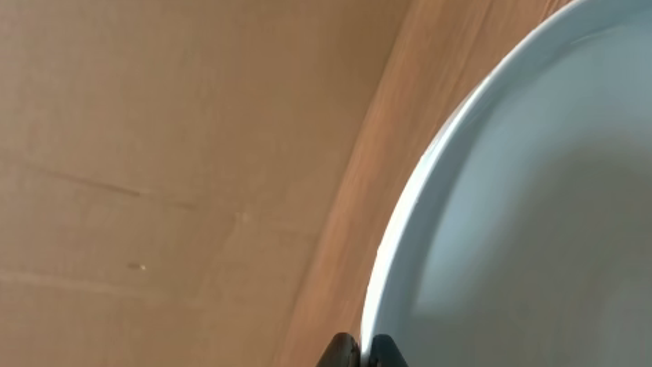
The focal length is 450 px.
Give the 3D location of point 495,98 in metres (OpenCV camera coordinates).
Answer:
(0.038, -0.019, 0.097)

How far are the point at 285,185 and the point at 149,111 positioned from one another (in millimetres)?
200

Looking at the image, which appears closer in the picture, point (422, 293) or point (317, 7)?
point (422, 293)

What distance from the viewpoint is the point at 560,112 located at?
0.112m

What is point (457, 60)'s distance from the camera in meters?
0.507

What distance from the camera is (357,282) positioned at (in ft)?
1.878

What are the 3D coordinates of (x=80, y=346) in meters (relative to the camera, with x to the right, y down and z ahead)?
(-0.328, 0.220, 0.620)

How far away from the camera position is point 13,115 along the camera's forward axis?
51.7 centimetres

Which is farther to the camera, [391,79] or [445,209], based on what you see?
[391,79]

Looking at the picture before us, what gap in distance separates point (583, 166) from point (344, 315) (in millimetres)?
495

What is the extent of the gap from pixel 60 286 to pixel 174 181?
0.635 ft

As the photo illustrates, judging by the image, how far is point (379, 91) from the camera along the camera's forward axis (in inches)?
25.34

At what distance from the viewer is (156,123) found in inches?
22.43

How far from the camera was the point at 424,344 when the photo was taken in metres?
0.110

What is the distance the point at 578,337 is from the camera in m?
0.127

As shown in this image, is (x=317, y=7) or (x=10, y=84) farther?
(x=317, y=7)

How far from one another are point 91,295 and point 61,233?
0.094m
